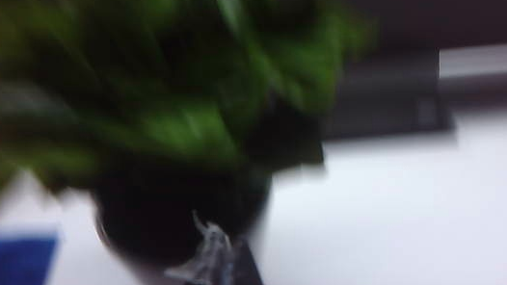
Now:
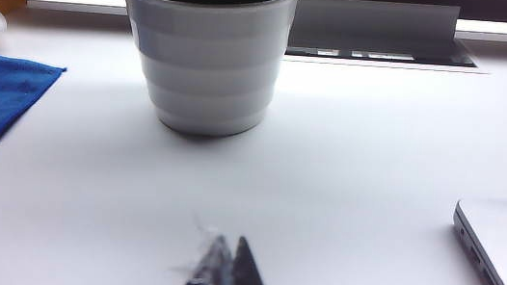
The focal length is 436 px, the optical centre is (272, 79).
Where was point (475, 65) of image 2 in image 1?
[457, 133]
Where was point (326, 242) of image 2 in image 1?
out of view
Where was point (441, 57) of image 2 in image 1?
[423, 124]
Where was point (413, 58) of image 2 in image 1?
[394, 132]
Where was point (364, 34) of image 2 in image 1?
[345, 98]
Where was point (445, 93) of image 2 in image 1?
[427, 191]
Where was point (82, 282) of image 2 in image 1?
out of view
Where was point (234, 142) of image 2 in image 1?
out of view
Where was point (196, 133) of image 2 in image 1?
out of view
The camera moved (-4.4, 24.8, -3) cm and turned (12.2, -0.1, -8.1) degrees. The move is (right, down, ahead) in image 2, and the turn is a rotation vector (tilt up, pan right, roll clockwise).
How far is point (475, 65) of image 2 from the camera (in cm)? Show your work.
Match in image 1: (457, 133)
Lens distortion: small
Corrected for the turn = (457, 133) rotated by (-12.2, 0.1, 8.1) degrees = (452, 259)
Parallax in y = 259 - 65 = 194 px
Pixels from centre = 259 - 79 = 180 px
Depth = (focal length * move down - pixels from centre * move ahead) / parallax = (436 * 24.8 - 180 * (-3)) / 194 = (10812.8 - (-540)) / 194 = 11352.8 / 194 = 58.5 cm
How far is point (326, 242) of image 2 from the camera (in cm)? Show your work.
Match in image 1: out of view, so can't triangulate
Depth: about 29.7 cm
